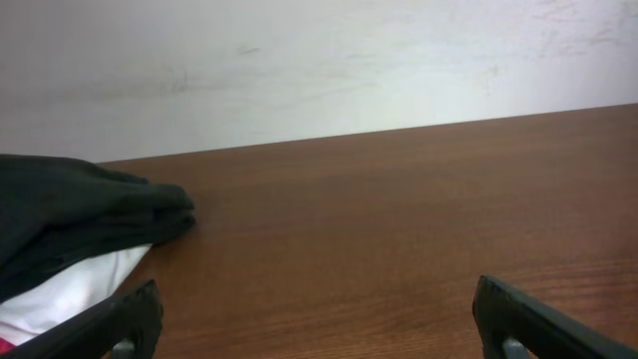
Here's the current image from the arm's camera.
If the end effector travels 2.5 inches straight along where it's pointed, does it stop short of the white cloth at (87, 282)? Answer yes or no.
Answer: yes
How far across, left or right, is the white cloth at (87, 282) from the jaws? (in inches)
Answer: left 8.1 inches
Distance the end effector must still advance to draw level with the black garment at (83, 210)? (in inches)
Answer: 6.6 inches
Can you see if the black garment at (83, 210) is left of the fingertips? Answer yes or no.
Answer: yes
